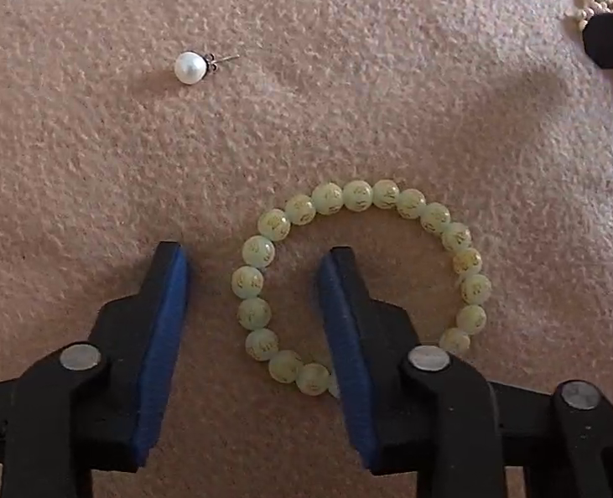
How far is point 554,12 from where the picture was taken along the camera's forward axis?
0.159 m

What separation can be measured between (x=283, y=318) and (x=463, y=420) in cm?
5.9

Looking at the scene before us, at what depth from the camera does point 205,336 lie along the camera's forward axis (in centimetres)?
11.9

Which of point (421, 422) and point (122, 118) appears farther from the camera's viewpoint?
point (122, 118)

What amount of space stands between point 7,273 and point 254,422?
0.227 feet

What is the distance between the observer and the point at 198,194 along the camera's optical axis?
0.410 feet

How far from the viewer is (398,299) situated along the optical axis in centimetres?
12.8

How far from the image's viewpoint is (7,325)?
0.361 feet

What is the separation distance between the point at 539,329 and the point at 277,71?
0.103 m

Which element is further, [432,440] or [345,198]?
[345,198]

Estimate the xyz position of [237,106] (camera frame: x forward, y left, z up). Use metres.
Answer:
(0.131, 0.018, 0.037)

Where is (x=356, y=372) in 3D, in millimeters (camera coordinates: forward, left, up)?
(87, -9, -21)

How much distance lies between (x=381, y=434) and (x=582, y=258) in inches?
3.89

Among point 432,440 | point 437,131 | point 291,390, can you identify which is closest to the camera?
point 432,440

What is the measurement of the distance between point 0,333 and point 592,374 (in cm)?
15.9

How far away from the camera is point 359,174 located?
13.3cm

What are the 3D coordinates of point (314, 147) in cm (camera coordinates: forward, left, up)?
(13.3, -0.2, 2.6)

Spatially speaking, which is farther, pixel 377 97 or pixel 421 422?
pixel 377 97

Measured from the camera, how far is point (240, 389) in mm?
118

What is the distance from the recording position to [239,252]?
12.4 cm

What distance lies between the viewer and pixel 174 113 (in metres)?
0.128

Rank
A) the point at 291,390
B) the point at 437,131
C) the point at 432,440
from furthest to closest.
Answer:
the point at 437,131 → the point at 291,390 → the point at 432,440

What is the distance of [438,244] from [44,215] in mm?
100
